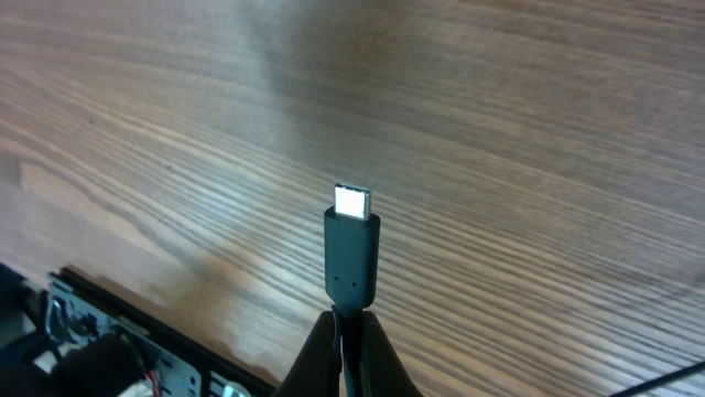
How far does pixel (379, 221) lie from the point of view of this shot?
About 82mm from the camera.

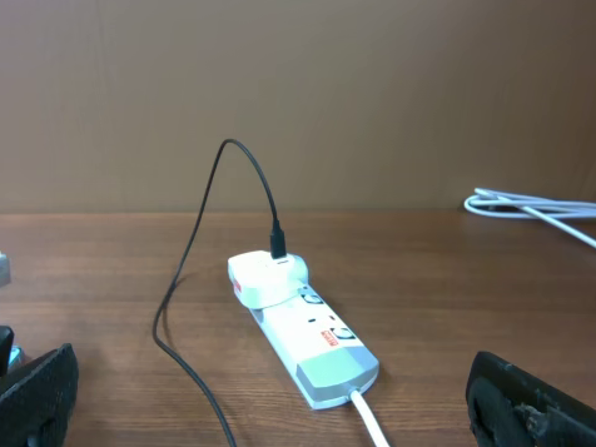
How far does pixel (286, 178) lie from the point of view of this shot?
About 634mm from the camera.

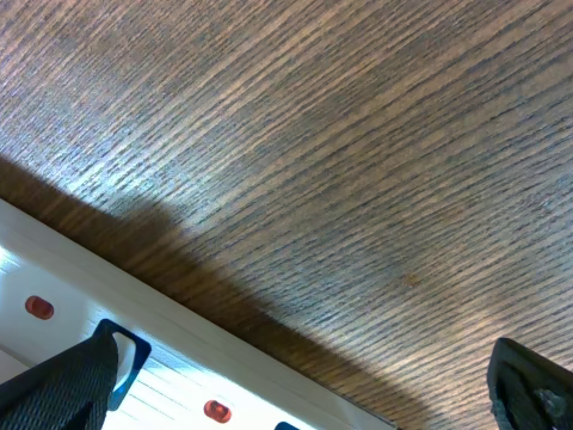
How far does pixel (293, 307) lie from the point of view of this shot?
About 113mm from the camera.

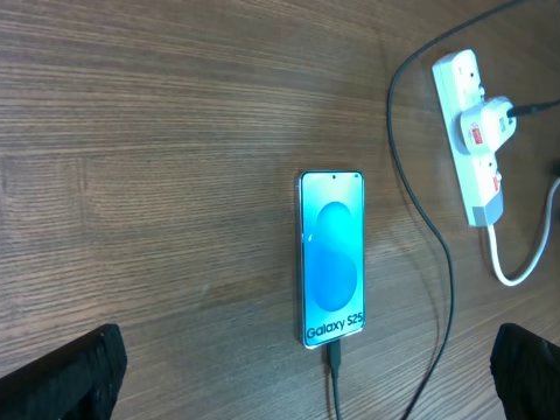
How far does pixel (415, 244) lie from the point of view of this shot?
About 398mm from the camera.

